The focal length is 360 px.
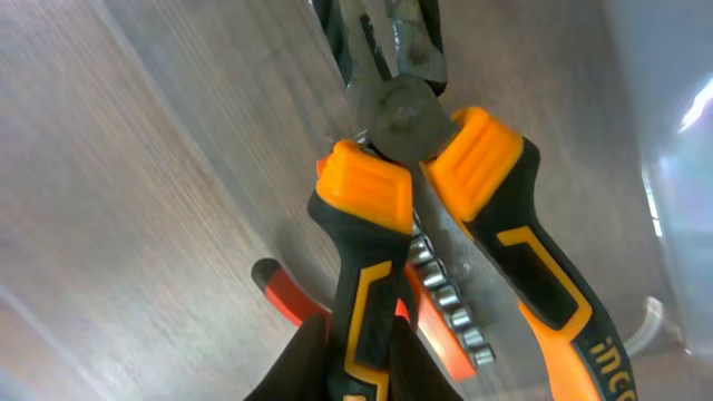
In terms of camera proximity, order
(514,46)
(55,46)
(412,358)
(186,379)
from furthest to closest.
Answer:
(186,379)
(55,46)
(514,46)
(412,358)

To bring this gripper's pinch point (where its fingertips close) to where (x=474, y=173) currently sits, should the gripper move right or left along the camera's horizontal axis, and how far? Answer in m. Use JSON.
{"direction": "right", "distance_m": 0.023}

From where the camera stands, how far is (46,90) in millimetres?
156

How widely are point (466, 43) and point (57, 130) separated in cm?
18.0

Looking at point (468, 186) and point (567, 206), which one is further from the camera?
point (567, 206)

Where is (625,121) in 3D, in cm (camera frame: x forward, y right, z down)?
(13.0, 9.9, -2.8)

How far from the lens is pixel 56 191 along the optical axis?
17.7 centimetres

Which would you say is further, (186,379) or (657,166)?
(186,379)

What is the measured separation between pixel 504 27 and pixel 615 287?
12.2cm

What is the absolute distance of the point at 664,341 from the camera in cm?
16.5

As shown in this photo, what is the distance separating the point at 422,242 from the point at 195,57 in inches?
4.60

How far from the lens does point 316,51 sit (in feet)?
0.44

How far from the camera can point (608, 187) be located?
5.53 inches

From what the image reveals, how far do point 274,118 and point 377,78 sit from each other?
8.2 cm

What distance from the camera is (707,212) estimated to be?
0.14 m

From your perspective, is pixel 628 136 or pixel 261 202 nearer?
pixel 628 136

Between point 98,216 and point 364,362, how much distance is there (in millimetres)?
169

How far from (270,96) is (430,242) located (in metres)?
0.09

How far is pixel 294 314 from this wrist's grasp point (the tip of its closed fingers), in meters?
0.07

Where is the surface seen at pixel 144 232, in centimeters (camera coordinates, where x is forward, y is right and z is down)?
(17.9, -10.4, 1.6)

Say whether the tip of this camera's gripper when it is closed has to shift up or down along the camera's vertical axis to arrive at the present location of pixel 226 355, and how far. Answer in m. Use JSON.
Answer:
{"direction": "down", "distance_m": 0.055}

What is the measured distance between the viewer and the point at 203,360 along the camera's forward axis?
0.21m

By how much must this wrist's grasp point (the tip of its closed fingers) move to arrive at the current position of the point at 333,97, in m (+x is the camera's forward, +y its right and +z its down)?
(0.046, -0.007, -0.074)

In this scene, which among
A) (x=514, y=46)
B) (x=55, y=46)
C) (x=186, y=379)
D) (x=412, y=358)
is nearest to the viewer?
(x=412, y=358)

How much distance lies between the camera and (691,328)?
0.16 meters

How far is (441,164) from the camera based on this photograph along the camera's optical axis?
7.0 cm

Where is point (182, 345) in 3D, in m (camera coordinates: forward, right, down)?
(0.208, -0.099, 0.085)
